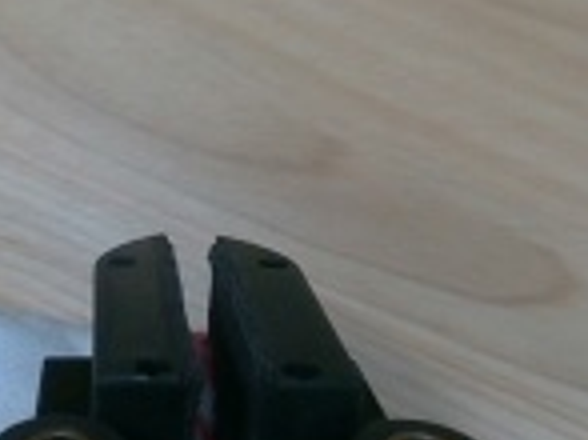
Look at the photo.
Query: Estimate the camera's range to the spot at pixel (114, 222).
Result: That's 144 millimeters.
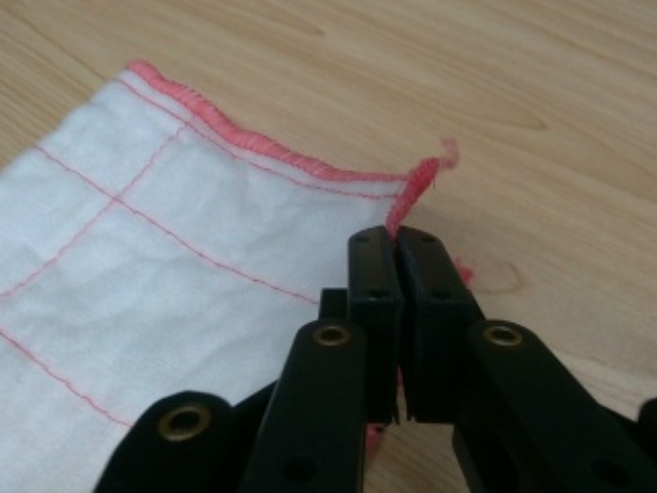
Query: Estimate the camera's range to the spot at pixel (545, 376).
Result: That's 61 millimeters.
